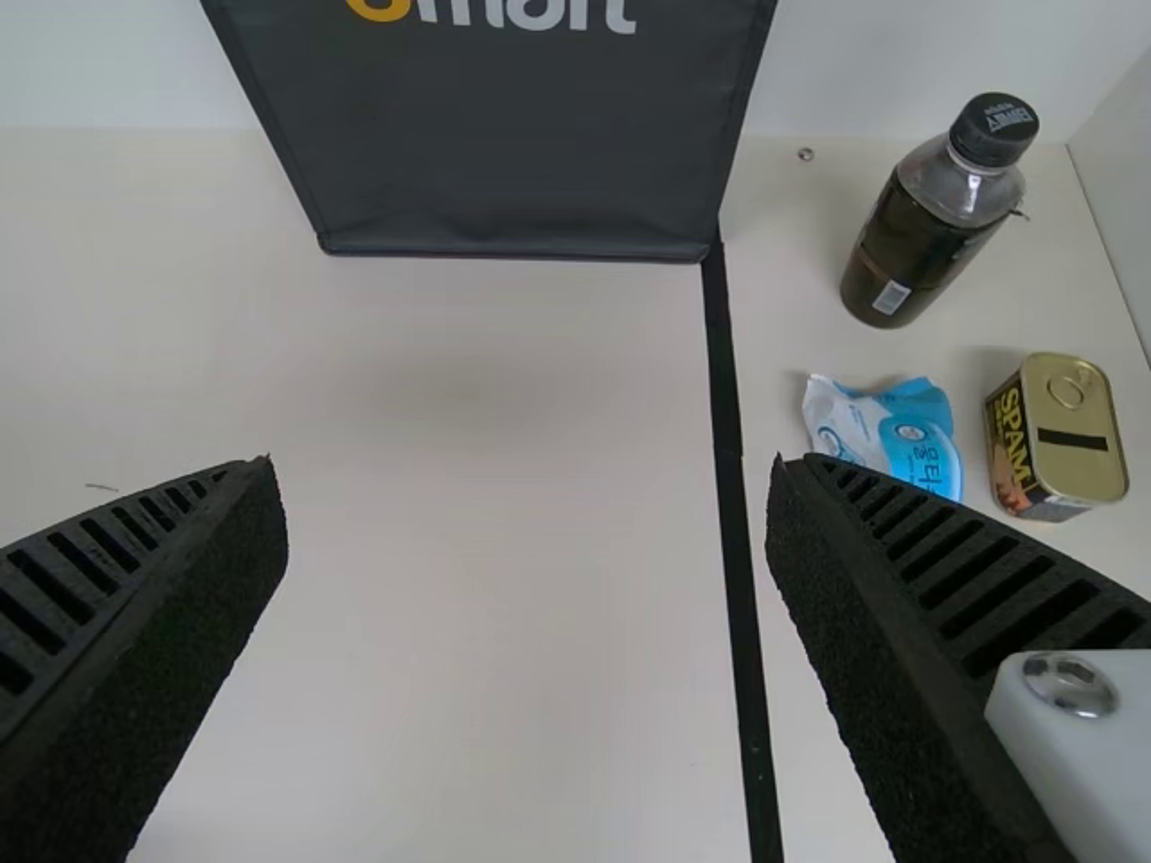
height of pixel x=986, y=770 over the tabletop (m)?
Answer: It's 0.367 m up.
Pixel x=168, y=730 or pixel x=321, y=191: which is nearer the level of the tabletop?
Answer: Pixel x=321, y=191 is lower.
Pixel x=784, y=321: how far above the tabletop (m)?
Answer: It's 0.000 m up.
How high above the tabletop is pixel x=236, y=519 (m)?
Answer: Its height is 0.339 m.
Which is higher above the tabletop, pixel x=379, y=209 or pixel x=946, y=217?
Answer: It's pixel x=946, y=217.
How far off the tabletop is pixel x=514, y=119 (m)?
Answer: Its height is 0.124 m.
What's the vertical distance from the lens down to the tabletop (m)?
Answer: It's 0.433 m up.
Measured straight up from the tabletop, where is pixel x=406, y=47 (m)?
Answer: It's 0.169 m up.
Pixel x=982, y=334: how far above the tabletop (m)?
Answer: It's 0.000 m up.
